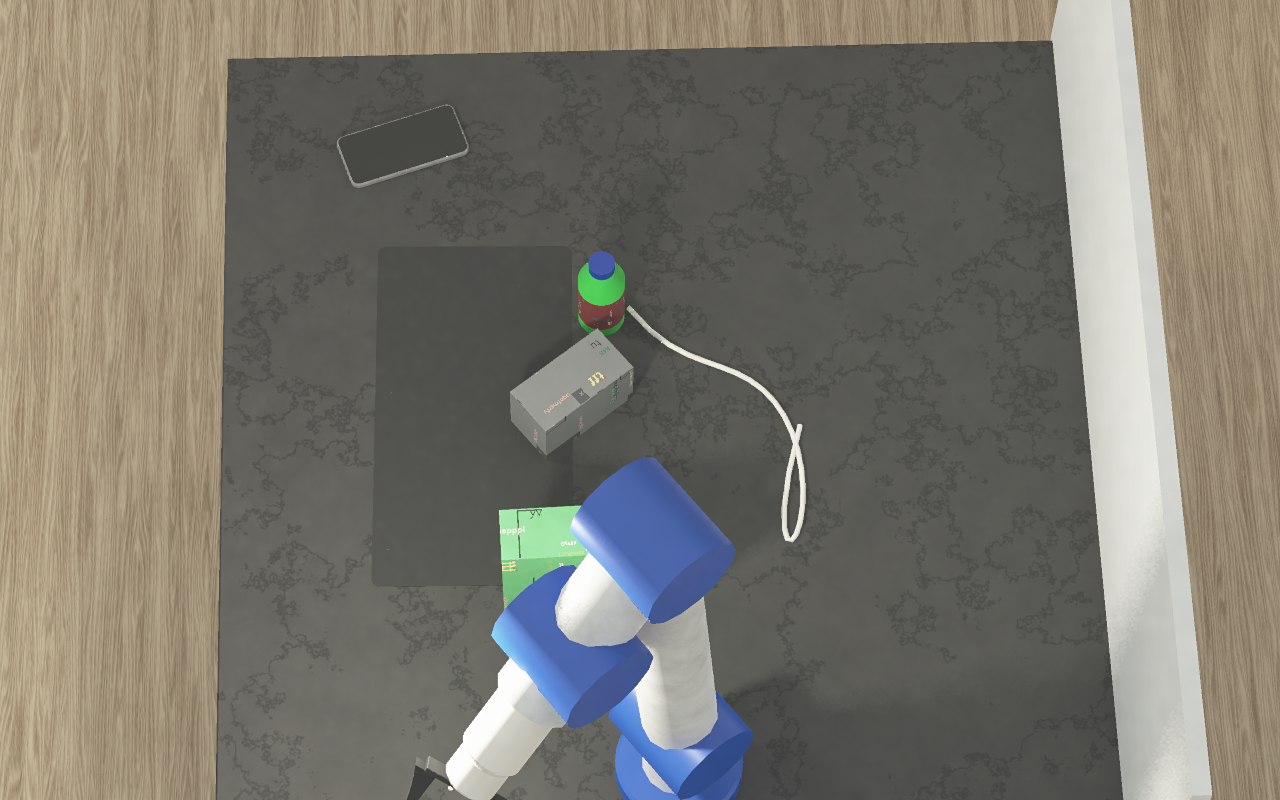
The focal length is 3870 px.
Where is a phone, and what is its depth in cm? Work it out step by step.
Pixel: (402, 146)
Edge pixels: (344, 164), (461, 127)
Span in pixels = √((461 - 344)² + (164 - 127)²) = 123 px
Actual span ≈ 14.4 cm
Depth = focal length × actual span / span in pixels = 3870 × 14.4 / 123 = 453.1 cm
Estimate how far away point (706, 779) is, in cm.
409.6
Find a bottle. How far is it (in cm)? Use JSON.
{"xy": [601, 294], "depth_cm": 436.9}
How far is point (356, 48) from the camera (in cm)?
540.8
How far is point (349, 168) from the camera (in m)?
4.536
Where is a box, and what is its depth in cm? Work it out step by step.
Pixel: (571, 393)
Edge pixels: (521, 430), (622, 355)
Span in pixels = √((622 - 521)² + (430 - 355)²) = 126 px
Actual span ≈ 14.2 cm
Depth = focal length × actual span / span in pixels = 3870 × 14.2 / 126 = 436.1 cm
